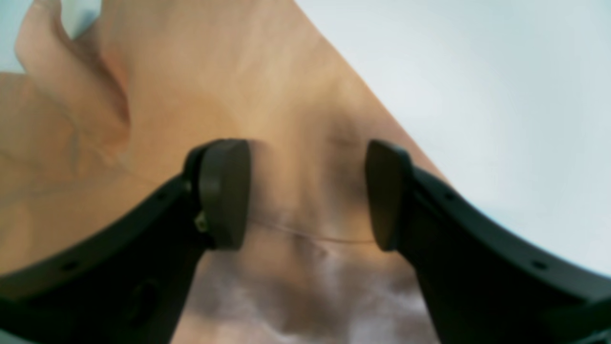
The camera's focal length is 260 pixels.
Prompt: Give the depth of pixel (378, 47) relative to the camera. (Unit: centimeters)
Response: 12.5 cm

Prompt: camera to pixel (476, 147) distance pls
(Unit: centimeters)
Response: 11.3 cm

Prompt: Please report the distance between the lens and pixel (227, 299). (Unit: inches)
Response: 4.7 in

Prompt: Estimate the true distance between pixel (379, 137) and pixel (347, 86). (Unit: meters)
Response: 0.029 m

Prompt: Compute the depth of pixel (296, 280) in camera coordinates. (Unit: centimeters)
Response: 11.6 cm

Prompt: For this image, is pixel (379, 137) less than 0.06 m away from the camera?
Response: No

